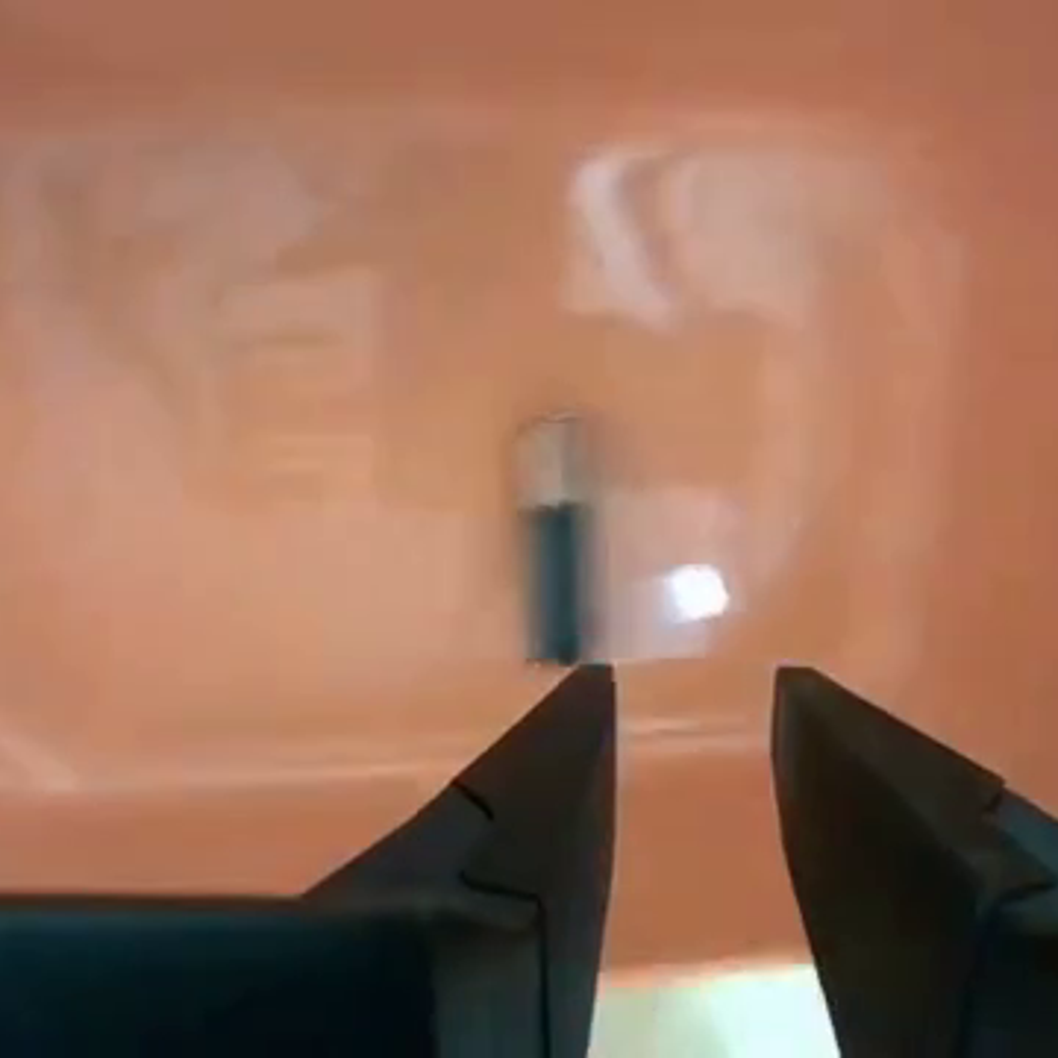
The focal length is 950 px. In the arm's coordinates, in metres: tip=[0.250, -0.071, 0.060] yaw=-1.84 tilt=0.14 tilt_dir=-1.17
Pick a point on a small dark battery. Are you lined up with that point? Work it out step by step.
Small dark battery: pixel (556, 474)
Where the gripper would land: (628, 535)
Offset right in the image: about -0.013 m
Offset up in the image: about 0.011 m
Image right, in the arm's axes = (cos(yaw), sin(yaw)) = (cos(-1.84), sin(-1.84)) = (-0.266, -0.964)
Image up, in the arm's axes = (-sin(yaw), cos(yaw)) = (0.964, -0.266)
Move = offset right * image right + offset up * image up = -0.013 * (-0.266, -0.964) + 0.011 * (0.964, -0.266) = (0.014, 0.010) m
New position = tip + move = (0.250, -0.071) + (0.014, 0.010) = (0.264, -0.061) m
Length of the move = sqrt(0.014^2 + 0.010^2) = 0.017 m
Lined up (within 0.02 m)? 0.017 < 0.02, so yes
